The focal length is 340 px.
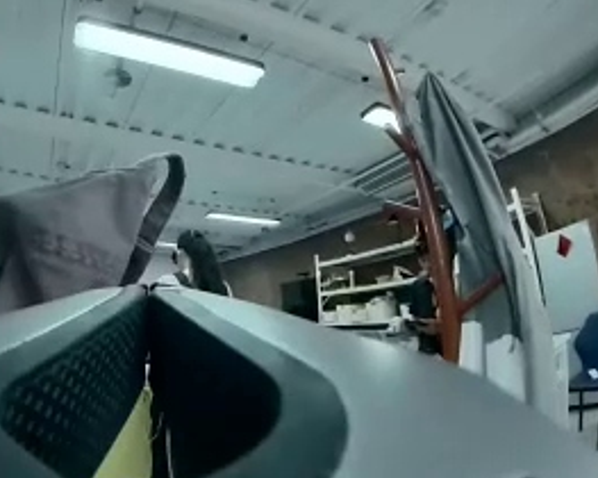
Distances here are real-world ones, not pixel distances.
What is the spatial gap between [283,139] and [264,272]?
109.20 inches

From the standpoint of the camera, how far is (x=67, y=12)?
1.444 metres

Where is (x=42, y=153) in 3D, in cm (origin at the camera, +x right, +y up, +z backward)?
(-290.7, 80.9, -316.3)

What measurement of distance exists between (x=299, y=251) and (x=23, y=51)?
15.344 ft

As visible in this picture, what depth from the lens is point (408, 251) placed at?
4692 millimetres

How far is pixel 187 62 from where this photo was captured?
1707 millimetres

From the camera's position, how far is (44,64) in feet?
6.072

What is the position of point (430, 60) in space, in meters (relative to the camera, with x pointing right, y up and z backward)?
(1.145, 1.305, -2.645)

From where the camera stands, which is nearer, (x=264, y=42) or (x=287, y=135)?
(x=264, y=42)

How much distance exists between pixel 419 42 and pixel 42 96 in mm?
3188

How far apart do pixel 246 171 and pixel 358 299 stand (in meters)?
2.452

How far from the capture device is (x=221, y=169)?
3935 mm

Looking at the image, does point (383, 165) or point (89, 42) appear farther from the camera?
point (383, 165)

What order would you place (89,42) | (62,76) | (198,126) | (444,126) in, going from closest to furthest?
(444,126) → (89,42) → (62,76) → (198,126)

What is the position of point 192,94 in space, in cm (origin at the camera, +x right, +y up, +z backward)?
(-82.6, 115.3, -256.6)

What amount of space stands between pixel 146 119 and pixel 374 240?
137.39 inches

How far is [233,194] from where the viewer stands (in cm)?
473.1

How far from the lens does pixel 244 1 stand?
1.695m

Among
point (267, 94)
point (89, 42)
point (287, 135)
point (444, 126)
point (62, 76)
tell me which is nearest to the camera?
point (444, 126)

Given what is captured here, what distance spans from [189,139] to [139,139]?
527 mm

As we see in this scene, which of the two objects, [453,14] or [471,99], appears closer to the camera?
[453,14]

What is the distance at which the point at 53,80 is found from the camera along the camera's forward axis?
206.1 cm

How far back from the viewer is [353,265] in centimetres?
526.8
